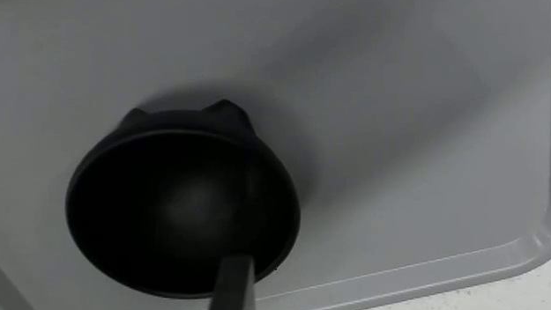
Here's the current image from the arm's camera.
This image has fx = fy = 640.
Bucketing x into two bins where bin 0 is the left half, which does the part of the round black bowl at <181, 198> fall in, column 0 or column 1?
column 0
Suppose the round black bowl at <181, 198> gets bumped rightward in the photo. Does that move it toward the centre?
yes
